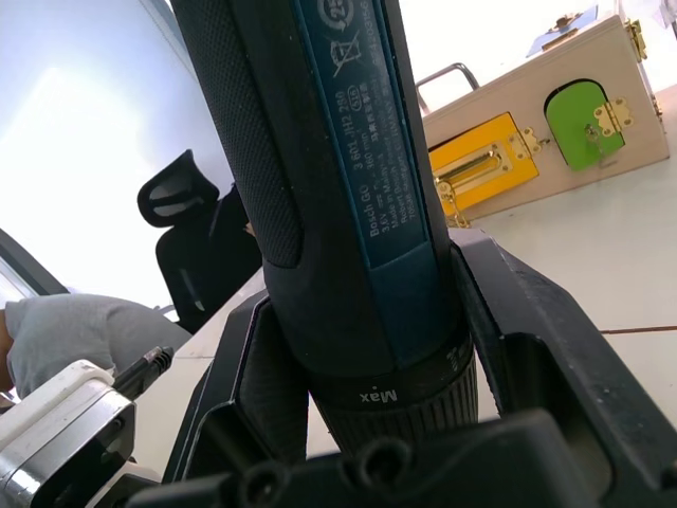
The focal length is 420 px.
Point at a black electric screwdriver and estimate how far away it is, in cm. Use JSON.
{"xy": [325, 148], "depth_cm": 5.8}
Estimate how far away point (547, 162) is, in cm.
38.8
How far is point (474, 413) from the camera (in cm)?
8.6
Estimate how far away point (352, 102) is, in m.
0.058
